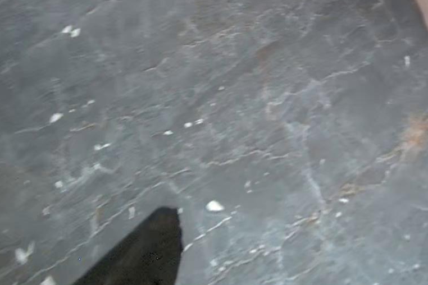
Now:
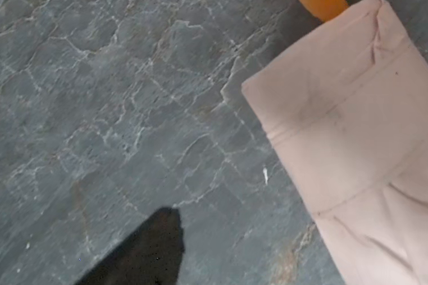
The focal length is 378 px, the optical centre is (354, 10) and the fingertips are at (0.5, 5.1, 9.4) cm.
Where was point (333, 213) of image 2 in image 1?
out of view
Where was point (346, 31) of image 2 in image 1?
out of view
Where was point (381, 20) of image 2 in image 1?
out of view
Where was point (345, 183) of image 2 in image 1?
out of view
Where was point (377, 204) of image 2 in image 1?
out of view
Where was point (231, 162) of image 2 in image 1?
[381, 47]
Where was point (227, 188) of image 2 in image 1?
[376, 66]
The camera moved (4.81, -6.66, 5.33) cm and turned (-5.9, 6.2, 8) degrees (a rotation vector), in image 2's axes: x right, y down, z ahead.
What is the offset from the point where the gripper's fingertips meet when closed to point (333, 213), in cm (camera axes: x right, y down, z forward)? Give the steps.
Match in image 1: out of view, so can't triangulate
Depth ≈ 12.7 cm
Right of the camera ≈ -0.7 cm
Down from the camera ≈ 6.4 cm
Offset = (right, down, depth) - fingertips = (-0.7, 6.4, 12.7) - (0.5, 5.1, 9.4) = (-1.2, 1.3, 3.3) cm
Would closing now pinch that exact spot? no
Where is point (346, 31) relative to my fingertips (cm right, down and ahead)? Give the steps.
Match in image 1: out of view, so can't triangulate
Depth ≈ 13.0 cm
Right of the camera = (x - centre x) × depth / focal length = (346 - 354) × 13.0 / 378 = -0.3 cm
Down from the camera = (y - centre y) × depth / focal length = (31 - 10) × 13.0 / 378 = 0.7 cm
Offset = (right, down, depth) - fingertips = (-0.3, 0.7, 13.0) - (0.5, 5.1, 9.4) = (-0.8, -4.4, 3.6) cm
Would closing now pinch that exact spot? no
